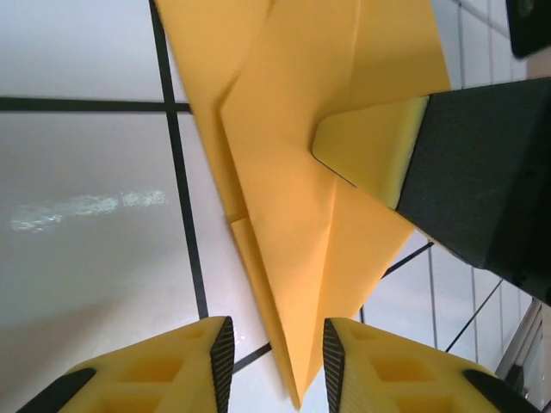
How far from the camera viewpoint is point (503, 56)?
1.362 ft

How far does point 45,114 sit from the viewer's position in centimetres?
8.9

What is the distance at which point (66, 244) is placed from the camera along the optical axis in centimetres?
9.3

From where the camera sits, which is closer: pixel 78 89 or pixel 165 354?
pixel 165 354

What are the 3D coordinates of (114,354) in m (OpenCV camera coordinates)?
(-0.032, 0.030, 0.068)

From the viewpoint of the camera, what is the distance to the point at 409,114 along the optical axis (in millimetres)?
101

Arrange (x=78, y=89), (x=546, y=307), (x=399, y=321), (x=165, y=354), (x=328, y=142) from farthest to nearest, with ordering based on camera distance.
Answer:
(x=546, y=307), (x=399, y=321), (x=328, y=142), (x=78, y=89), (x=165, y=354)

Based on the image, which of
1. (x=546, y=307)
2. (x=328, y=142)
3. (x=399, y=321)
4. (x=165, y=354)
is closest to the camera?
(x=165, y=354)

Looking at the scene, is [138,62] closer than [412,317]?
Yes

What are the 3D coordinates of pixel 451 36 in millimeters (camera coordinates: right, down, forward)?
(154, -149, 292)

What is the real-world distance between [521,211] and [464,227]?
0.050 ft

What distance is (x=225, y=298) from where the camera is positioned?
0.130 metres

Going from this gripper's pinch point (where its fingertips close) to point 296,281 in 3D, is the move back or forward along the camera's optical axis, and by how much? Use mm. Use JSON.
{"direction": "forward", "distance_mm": 50}

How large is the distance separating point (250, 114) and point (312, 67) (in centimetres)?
3.3

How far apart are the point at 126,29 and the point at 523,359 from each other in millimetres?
638

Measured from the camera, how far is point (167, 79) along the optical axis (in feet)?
0.370

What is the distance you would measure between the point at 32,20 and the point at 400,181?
0.110m

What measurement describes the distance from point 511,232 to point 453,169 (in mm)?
24

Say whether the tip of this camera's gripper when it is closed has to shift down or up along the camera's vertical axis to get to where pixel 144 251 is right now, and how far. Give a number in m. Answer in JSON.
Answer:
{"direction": "up", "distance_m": 0.020}

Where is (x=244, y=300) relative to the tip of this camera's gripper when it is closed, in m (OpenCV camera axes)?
(-0.013, 0.003, 0.043)

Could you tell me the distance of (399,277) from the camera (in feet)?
0.751

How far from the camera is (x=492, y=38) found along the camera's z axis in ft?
1.250

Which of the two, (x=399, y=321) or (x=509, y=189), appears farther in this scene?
(x=399, y=321)

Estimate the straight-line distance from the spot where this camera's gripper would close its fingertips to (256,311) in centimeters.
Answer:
4.9

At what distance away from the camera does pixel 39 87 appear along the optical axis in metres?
0.088

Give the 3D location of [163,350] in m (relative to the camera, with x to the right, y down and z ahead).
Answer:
(-0.023, 0.029, 0.070)

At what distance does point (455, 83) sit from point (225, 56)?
0.255 metres
